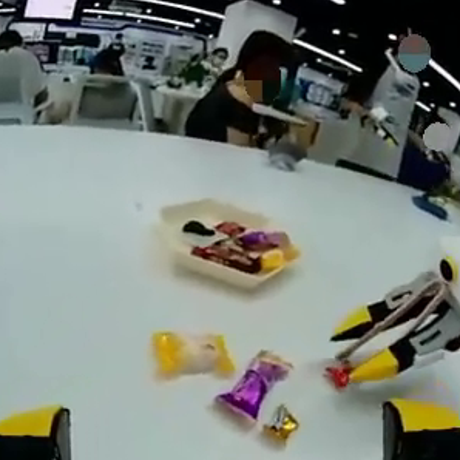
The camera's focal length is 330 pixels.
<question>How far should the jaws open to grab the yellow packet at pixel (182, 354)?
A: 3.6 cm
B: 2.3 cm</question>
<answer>A</answer>
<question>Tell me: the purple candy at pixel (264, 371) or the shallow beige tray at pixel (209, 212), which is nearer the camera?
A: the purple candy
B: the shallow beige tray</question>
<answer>A</answer>
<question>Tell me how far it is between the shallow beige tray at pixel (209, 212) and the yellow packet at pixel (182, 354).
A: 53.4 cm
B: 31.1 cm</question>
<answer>B</answer>
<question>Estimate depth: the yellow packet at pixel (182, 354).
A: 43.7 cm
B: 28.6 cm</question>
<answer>B</answer>
